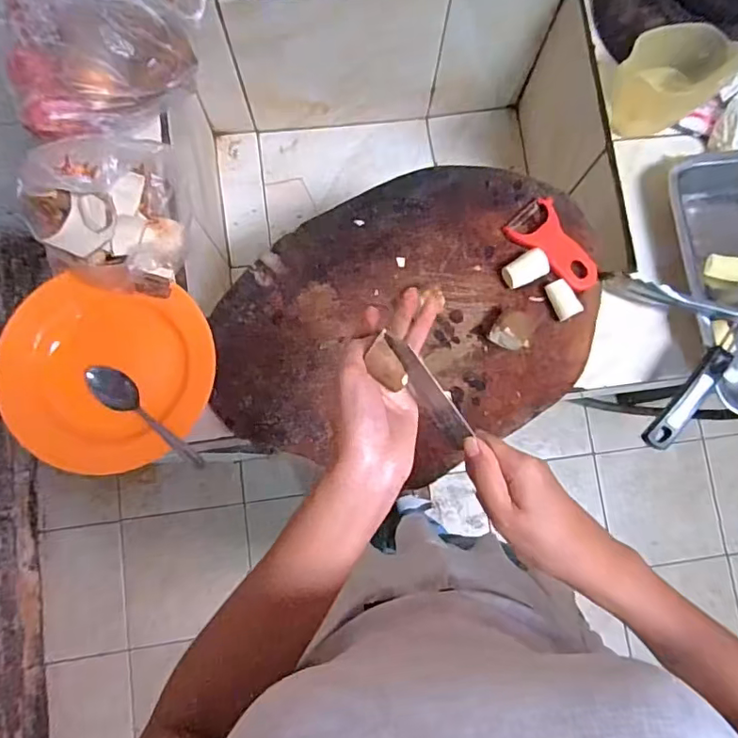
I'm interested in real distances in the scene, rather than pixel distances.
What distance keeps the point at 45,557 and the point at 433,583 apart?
119.1 centimetres

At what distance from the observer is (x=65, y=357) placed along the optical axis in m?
0.57

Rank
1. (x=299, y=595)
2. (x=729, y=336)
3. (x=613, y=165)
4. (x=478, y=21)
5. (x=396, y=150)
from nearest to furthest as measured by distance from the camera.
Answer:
(x=299, y=595), (x=729, y=336), (x=613, y=165), (x=478, y=21), (x=396, y=150)

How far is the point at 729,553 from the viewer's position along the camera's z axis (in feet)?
4.27

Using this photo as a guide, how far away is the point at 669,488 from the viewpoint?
132.6 cm

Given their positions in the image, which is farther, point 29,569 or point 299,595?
point 29,569

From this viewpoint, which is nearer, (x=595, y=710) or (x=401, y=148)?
(x=595, y=710)

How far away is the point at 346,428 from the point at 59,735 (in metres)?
1.29

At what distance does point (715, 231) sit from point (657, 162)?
0.356 feet

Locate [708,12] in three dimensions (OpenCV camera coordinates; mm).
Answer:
(385, -403, 597)

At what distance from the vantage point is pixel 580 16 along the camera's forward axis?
0.69m

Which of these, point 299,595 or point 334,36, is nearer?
point 299,595

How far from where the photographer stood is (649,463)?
1333 millimetres

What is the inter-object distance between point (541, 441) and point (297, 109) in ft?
3.14

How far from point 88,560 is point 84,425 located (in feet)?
2.91

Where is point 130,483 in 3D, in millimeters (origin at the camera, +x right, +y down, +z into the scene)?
(-562, 271, 1300)

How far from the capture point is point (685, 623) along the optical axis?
33.4 cm

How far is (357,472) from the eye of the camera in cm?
33.3

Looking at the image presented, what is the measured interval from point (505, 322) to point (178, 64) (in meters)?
0.43

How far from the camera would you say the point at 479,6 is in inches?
28.90

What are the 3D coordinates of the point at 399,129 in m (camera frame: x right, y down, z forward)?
(0.055, -0.420, 0.949)

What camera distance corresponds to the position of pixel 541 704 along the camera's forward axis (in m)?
0.22

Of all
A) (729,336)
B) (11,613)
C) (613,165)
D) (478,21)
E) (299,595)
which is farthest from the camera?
(11,613)
